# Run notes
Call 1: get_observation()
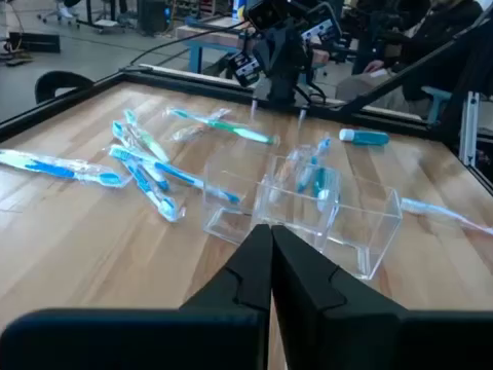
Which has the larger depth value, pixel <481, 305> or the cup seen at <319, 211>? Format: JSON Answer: {"value": "cup seen at <319, 211>"}
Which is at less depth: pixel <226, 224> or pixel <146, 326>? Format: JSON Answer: {"value": "pixel <146, 326>"}
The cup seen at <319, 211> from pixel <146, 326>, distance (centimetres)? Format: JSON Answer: {"value_cm": 39.7}
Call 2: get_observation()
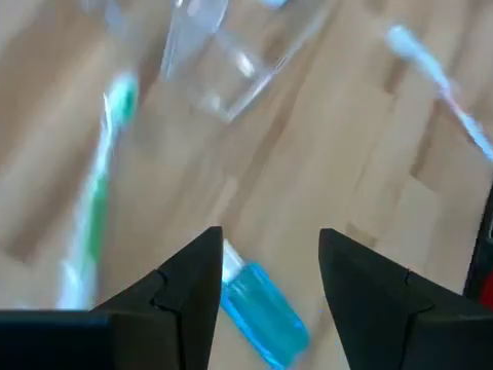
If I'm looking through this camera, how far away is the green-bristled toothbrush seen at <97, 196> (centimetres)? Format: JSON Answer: {"value_cm": 20.9}
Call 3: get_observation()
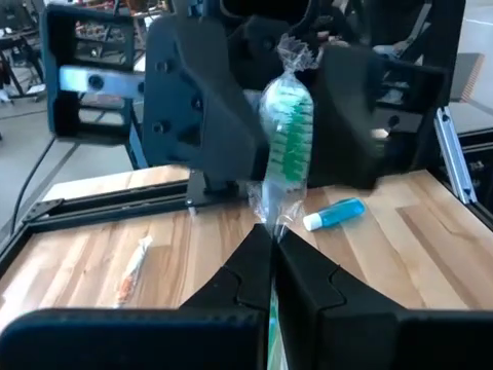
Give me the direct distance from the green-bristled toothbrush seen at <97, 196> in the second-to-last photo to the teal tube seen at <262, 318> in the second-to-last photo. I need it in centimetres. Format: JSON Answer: {"value_cm": 13.8}
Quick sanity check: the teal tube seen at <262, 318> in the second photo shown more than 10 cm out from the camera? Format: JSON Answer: {"value": true}
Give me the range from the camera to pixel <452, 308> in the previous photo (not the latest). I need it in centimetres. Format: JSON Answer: {"value_cm": 5.8}
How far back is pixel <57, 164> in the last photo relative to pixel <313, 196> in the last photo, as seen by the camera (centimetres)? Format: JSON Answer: {"value_cm": 257.9}
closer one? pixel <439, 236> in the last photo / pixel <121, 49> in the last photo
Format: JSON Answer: {"value": "pixel <121, 49> in the last photo"}
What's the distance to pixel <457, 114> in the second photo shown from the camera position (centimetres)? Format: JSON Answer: {"value_cm": 33.6}
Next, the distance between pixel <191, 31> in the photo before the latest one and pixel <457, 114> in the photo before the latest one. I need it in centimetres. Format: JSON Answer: {"value_cm": 27.1}
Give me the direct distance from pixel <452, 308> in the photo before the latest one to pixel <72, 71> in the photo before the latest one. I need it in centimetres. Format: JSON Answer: {"value_cm": 23.7}
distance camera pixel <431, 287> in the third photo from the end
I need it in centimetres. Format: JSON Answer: {"value_cm": 33.0}
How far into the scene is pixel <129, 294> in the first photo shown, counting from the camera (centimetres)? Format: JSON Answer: {"value_cm": 27.6}
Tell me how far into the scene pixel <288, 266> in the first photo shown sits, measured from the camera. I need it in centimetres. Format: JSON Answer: {"value_cm": 7.8}
